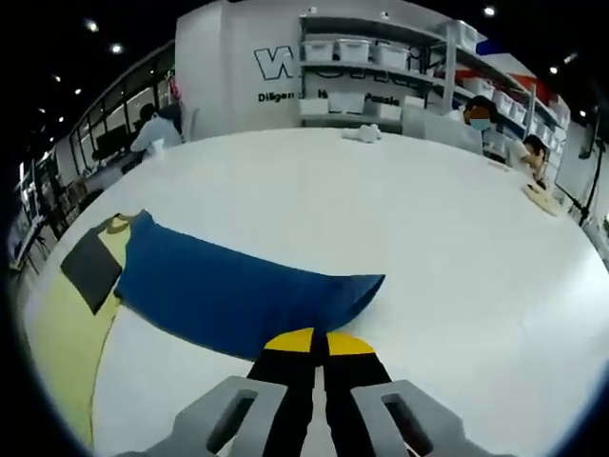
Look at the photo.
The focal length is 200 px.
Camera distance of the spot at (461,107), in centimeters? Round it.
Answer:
90 cm
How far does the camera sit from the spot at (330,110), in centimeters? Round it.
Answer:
178 cm
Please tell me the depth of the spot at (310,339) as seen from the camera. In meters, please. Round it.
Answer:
0.10 m
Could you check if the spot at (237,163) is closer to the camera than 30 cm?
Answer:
Nope
